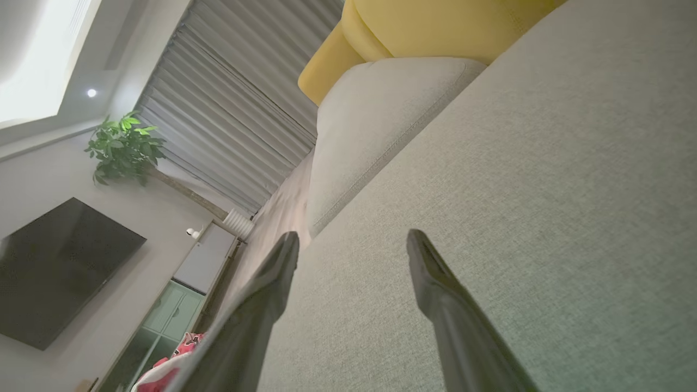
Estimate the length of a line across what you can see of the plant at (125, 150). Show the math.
True size ≈ 66.2 cm
Edges: (118, 120), (133, 180)
Size in pixels = √((133 − 118)² + (180 − 120)²) = 62 px
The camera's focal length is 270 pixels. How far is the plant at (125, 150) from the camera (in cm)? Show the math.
Distance = focal length × true size ÷ size in pixels = 270 × 66.2 ÷ 62 = 288.3 cm
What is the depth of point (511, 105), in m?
0.261
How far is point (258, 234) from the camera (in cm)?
306.1
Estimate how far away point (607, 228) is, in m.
0.139
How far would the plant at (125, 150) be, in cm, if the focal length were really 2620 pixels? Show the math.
Distance = focal length × true size ÷ size in pixels = 2620 × 66.2 ÷ 62 = 2797.5 cm
